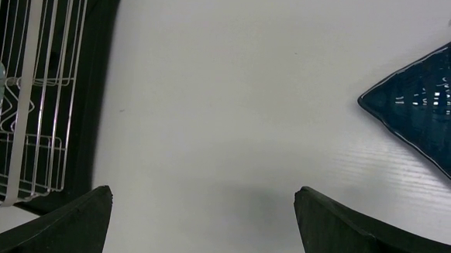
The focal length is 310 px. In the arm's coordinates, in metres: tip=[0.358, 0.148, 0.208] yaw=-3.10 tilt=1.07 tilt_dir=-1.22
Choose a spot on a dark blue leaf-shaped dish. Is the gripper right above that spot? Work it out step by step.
Dark blue leaf-shaped dish: at (419, 111)
Going straight down, the gripper lands at: (303, 190)
Gap right in the image ≈ 0.113 m
Gap up in the image ≈ 0.070 m
Image right, in the arm's axes = (cos(yaw), sin(yaw)) = (cos(-3.10), sin(-3.10)) = (-0.999, -0.042)
Image up, in the arm's axes = (-sin(yaw), cos(yaw)) = (0.042, -0.999)
Move = gap right * image right + gap up * image up = 0.113 * (-0.999, -0.042) + 0.070 * (0.042, -0.999) = (-0.110, -0.075) m
Target = tip + move = (0.358, 0.148) + (-0.110, -0.075) = (0.248, 0.073) m
Length of the move = sqrt((-0.110)^2 + (-0.075)^2) = 0.133 m
Lined up (within 0.02 m)? 0.133 >= 0.02, so no
